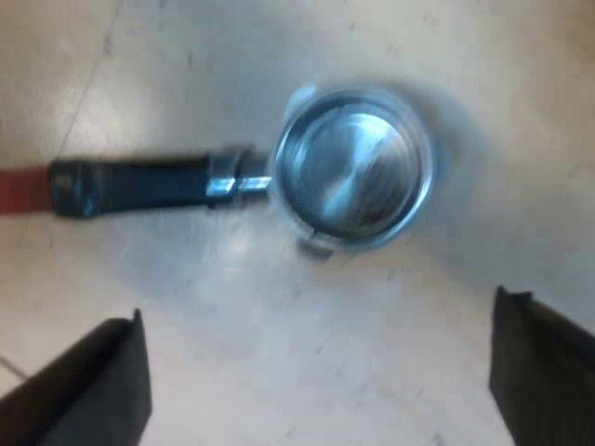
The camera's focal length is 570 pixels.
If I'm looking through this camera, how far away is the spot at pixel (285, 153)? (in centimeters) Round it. Roughly 23 centimeters from the viewpoint.
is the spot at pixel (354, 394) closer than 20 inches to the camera Yes.
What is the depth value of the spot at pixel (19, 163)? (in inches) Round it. 11 inches or so.
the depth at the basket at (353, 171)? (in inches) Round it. The basket at (353, 171) sits about 9 inches away.
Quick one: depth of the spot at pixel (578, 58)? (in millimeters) 218 millimeters from the camera.
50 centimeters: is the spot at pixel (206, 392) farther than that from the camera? No.
